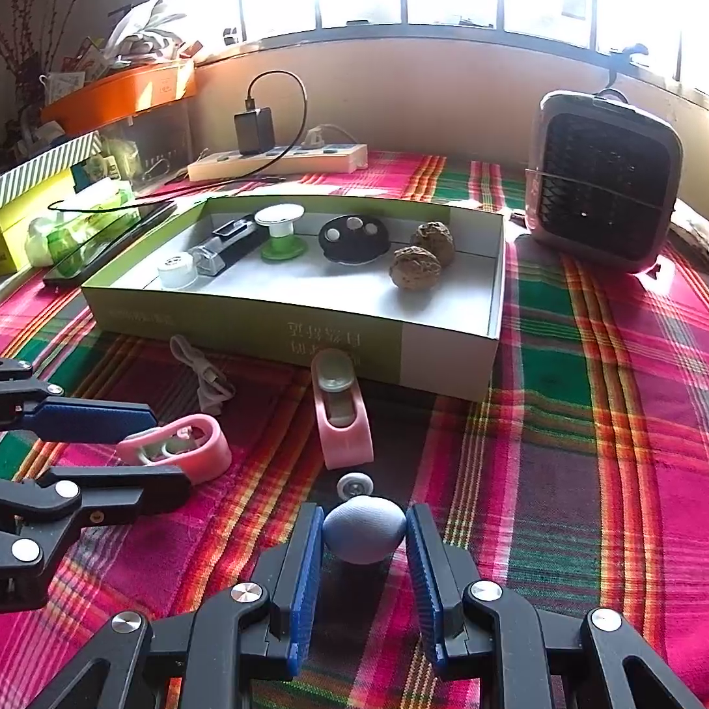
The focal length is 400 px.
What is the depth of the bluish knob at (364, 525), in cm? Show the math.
Physical size: about 2.1 cm
Endpoints: (364, 495), (364, 565)
Size in the image = 565 - 495 = 70 px
Depth = focal length * physical size / size in the image = 400 * 2.1 / 70 = 12.0 cm
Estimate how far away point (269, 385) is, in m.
0.183
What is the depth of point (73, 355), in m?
0.213
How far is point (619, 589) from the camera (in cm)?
11.0
